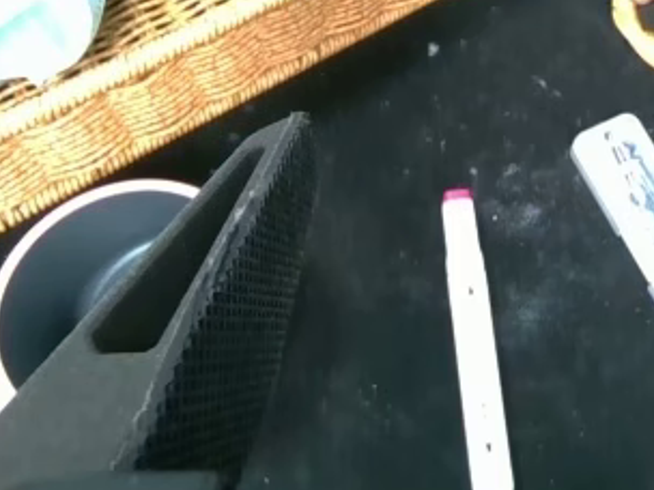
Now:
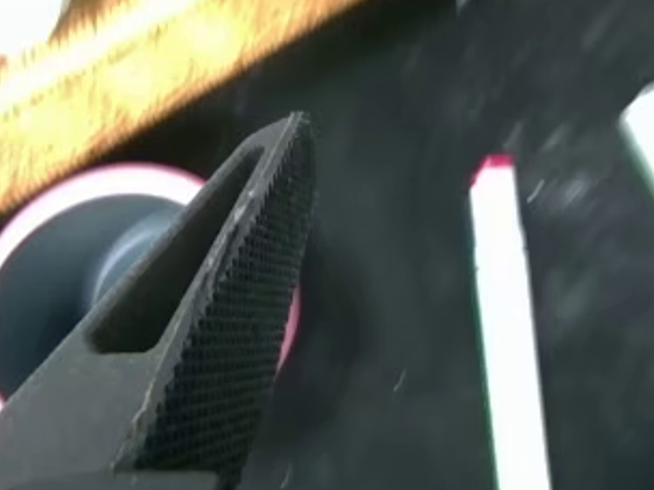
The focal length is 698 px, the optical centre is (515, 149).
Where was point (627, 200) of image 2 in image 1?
[574, 224]
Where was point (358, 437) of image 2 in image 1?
[335, 438]
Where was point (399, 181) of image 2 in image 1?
[374, 207]
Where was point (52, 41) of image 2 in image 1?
[69, 76]
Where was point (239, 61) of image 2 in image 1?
[237, 95]
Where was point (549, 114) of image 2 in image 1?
[506, 152]
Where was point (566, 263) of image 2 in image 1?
[524, 278]
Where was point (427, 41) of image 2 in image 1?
[399, 90]
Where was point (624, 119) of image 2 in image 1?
[568, 156]
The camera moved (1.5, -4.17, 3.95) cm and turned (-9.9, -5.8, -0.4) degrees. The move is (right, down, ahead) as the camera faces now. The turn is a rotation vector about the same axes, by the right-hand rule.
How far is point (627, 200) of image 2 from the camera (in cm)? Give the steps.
In image 1: (574, 224)
Lens distortion: small
With the camera's turn undone = (574, 224) rotated by (9.9, 5.8, 0.4) degrees = (646, 104)
Parallax in y = 104 - 200 = -96 px
Pixels from centre = 104 - 149 = -45 px
Depth = (focal length · move down - pixels from centre · move ahead) / parallax = (698 · (-4.17) - (-45) · 3.95) / (-96) = (-2910.66 - (-177.75)) / (-96) = -2732.91 / (-96) = 28.5 cm
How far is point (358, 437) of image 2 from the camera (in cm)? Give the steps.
In image 1: (335, 438)
Lens distortion: small
With the camera's turn undone = (335, 438) rotated by (9.9, 5.8, 0.4) degrees = (415, 300)
Parallax in y = 300 - 437 = -137 px
Pixels from centre = 300 - 149 = 151 px
Depth = (focal length · move down - pixels from centre · move ahead) / parallax = (698 · (-4.17) - 151 · 3.95) / (-137) = (-2910.66 - 596.45) / (-137) = -3507.11 / (-137) = 25.6 cm
